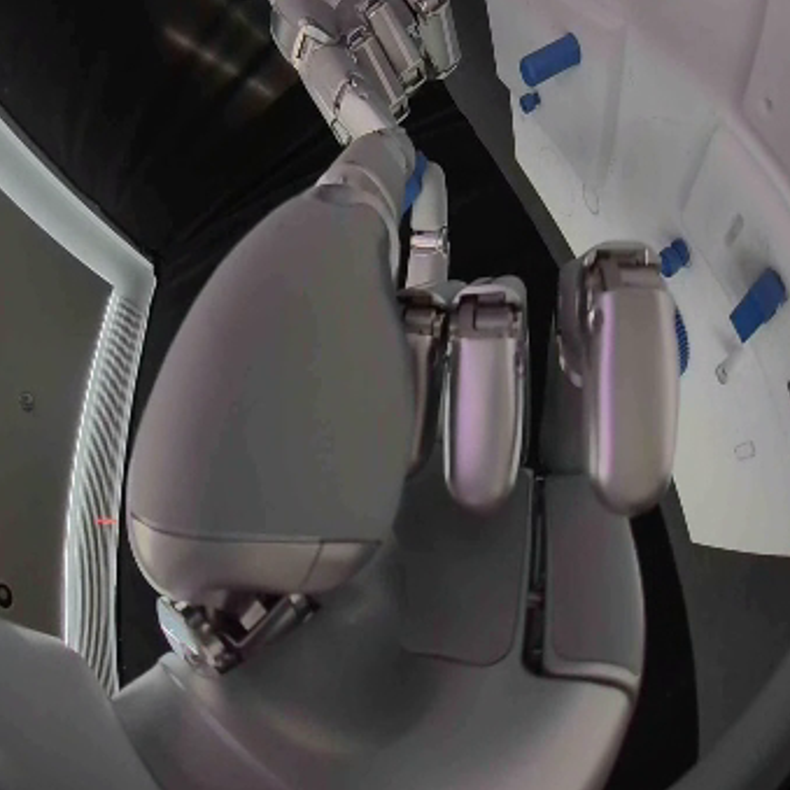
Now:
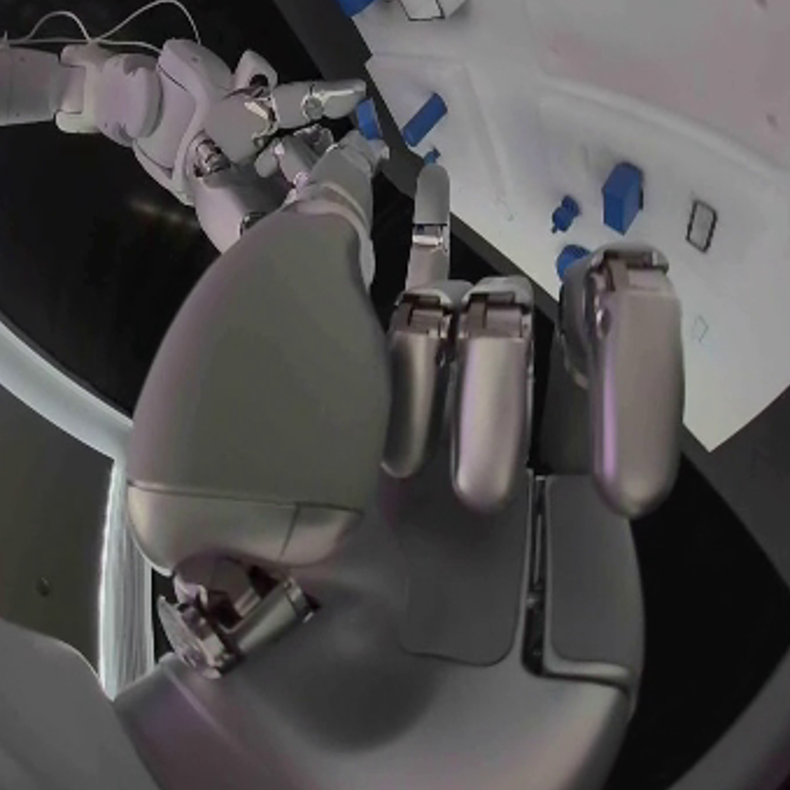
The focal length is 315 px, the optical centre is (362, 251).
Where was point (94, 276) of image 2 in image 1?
[117, 99]
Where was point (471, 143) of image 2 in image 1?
[595, 113]
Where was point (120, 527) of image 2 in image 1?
[108, 357]
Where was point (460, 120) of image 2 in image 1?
[591, 82]
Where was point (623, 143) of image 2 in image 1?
[785, 255]
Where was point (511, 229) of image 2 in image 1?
[589, 220]
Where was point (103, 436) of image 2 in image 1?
[106, 262]
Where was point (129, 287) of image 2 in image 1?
[152, 117]
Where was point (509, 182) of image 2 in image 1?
[613, 178]
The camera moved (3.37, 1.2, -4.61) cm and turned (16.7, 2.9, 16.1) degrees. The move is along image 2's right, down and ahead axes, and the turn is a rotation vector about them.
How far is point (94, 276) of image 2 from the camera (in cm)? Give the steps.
Match in image 1: (117, 99)
Lens distortion: too large to triangulate
Depth by eye ≈ 88.5 cm
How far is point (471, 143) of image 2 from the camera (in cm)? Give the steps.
Match in image 1: (595, 113)
Lens distortion: too large to triangulate
Depth by eye ≈ 23.0 cm
